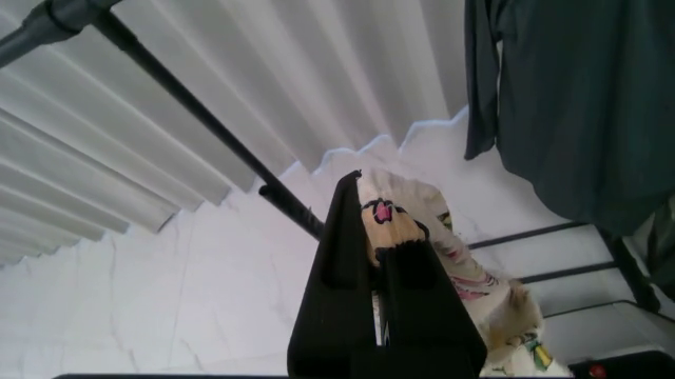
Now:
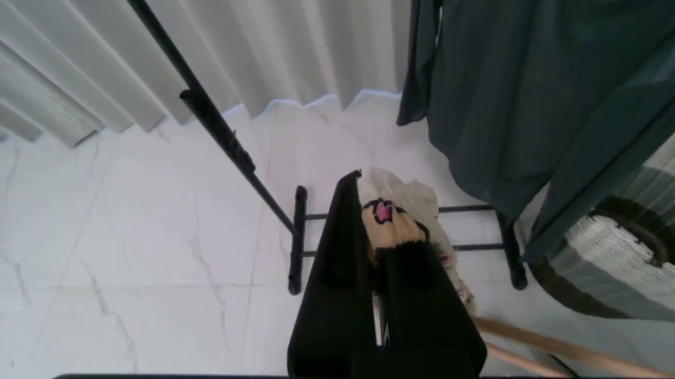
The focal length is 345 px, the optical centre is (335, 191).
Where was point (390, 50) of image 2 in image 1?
[435, 80]
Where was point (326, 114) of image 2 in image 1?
[382, 155]
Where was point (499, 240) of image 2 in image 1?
[608, 258]
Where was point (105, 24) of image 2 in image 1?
[170, 123]
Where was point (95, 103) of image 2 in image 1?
[170, 190]
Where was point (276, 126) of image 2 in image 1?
[335, 177]
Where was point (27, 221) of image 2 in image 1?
[132, 308]
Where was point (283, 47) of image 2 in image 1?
[329, 103]
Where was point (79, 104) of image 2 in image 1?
[157, 194]
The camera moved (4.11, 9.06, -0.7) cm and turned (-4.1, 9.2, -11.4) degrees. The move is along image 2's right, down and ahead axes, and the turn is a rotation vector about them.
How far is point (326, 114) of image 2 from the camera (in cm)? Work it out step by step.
Same point in image 1: (382, 155)
Lens distortion: small
Corrected for the turn = (382, 155) rotated by (4.1, -9.2, 11.4) degrees = (335, 135)
Disparity in y = 135 − 114 = 21 px
Pixels from centre = 135 − 191 = -56 px
Depth = (focal length × move down − pixels from centre × move ahead) ÷ disparity = (345 × 9.06 − (-56) × (-0.7)) ÷ 21 = (3125.7 − 39.2) ÷ 21 = 3086.5 ÷ 21 = 147.0 cm
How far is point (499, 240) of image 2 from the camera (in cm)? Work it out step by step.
Same point in image 1: (608, 258)
Lens distortion: small
Corrected for the turn = (608, 258) rotated by (4.1, -9.2, 11.4) degrees = (511, 269)
Disparity in y = 269 − 240 = 29 px
Pixels from centre = 269 − 191 = 78 px
Depth = (focal length × move down − pixels from centre × move ahead) ÷ disparity = (345 × 9.06 − 78 × (-0.7)) ÷ 29 = (3125.7 − (-54.6)) ÷ 29 = 3180.3 ÷ 29 = 109.7 cm
